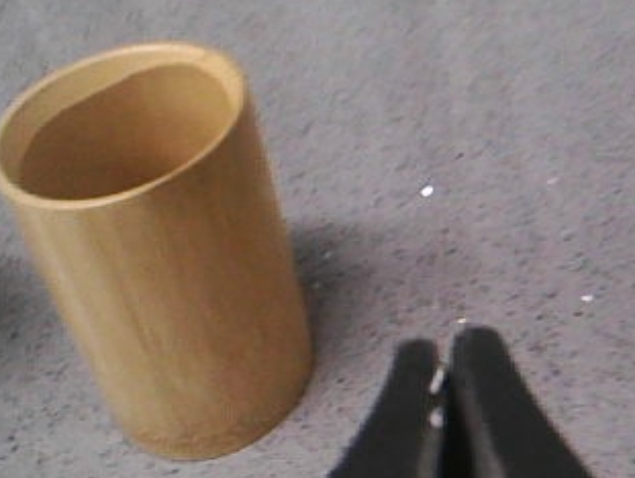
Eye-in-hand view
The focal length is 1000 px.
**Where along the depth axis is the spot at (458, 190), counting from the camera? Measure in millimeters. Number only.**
464

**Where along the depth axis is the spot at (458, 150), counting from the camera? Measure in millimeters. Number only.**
484

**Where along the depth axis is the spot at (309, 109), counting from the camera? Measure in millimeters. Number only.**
529

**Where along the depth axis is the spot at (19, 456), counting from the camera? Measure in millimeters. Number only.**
401

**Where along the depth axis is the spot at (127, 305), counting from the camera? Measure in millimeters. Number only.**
325

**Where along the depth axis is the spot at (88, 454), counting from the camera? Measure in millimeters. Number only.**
395

